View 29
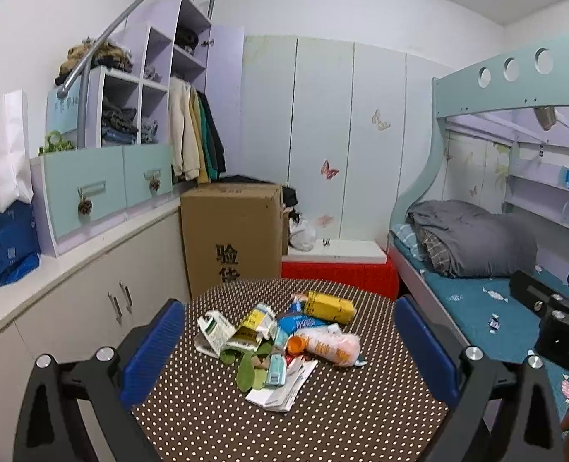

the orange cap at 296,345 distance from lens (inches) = 15
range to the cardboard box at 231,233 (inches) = 44
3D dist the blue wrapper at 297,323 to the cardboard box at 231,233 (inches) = 29
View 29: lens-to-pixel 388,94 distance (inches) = 59
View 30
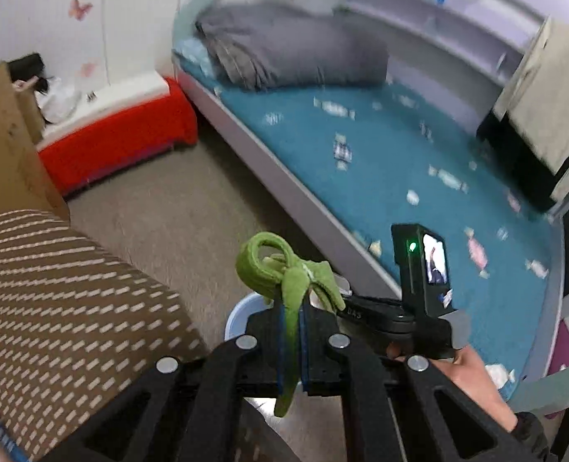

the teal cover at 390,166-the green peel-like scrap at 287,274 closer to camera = green peel-like scrap
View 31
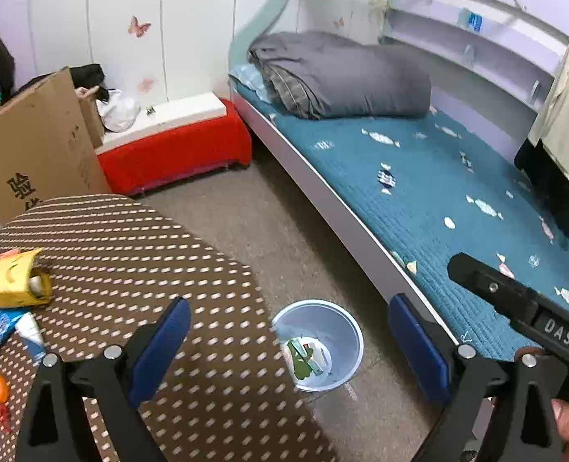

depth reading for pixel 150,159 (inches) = 43
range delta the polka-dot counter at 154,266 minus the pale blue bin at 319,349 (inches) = -23
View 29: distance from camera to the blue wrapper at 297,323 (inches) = 18
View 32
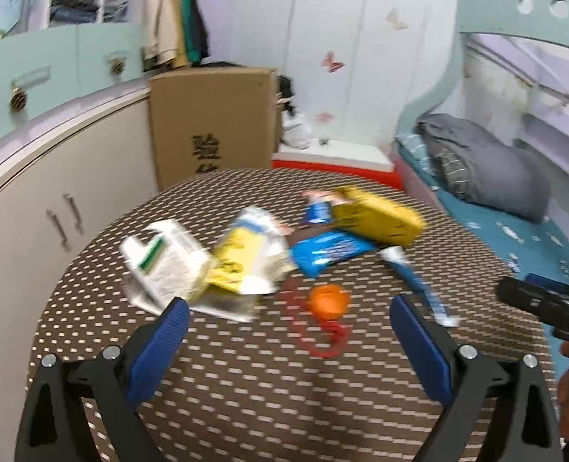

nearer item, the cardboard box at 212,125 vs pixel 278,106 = cardboard box at 212,125
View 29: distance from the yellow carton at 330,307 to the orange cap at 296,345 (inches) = 4
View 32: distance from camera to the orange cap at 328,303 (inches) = 8
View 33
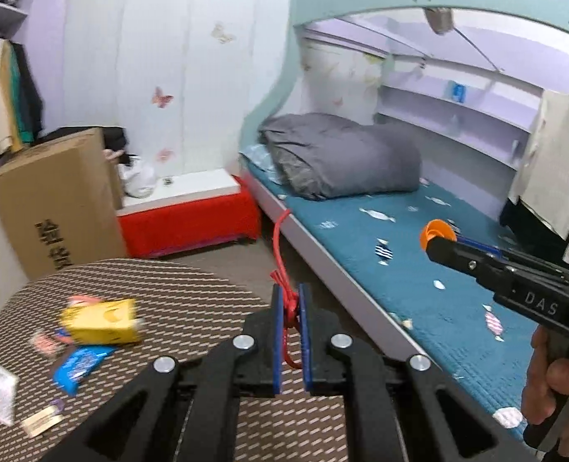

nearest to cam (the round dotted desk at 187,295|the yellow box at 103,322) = yellow box
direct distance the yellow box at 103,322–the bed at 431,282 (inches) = 36
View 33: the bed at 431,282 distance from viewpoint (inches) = 30
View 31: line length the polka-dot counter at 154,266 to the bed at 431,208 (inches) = 30
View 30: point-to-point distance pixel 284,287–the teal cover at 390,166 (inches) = 29
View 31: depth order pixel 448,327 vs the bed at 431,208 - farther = bed at 431,208
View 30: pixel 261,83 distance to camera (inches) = 33
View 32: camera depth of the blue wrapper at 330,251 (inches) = 10
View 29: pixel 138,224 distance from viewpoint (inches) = 33
